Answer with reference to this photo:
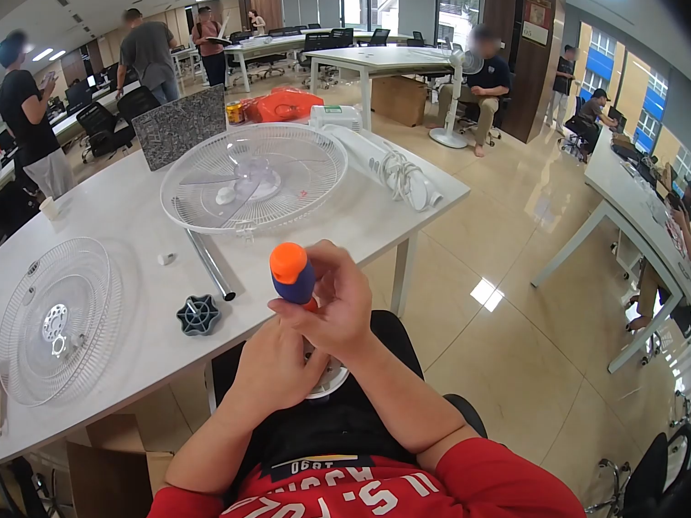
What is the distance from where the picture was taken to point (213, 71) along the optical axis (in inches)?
155.35

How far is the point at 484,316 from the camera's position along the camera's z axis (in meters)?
1.342

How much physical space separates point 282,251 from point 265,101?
932mm

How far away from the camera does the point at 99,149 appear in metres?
1.894

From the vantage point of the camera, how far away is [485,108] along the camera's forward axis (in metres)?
2.231

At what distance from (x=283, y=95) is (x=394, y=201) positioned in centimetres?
63.7

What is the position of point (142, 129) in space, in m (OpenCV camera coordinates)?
(-0.569, -0.377, 0.582)

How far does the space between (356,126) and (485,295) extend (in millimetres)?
1154

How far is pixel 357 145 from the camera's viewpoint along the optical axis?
2.221 ft

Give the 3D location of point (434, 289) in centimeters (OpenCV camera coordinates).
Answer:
(45.8, 15.7, 139.0)

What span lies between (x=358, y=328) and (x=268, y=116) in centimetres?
88.8

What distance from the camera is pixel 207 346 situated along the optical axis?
38.4cm

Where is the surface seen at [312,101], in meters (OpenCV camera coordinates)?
(-0.111, -0.600, 0.942)

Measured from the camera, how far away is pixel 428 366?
1.147 m

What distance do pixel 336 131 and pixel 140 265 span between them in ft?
1.960

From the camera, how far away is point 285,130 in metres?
0.761

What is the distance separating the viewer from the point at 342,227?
22.40 inches

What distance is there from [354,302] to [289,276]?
0.079 meters
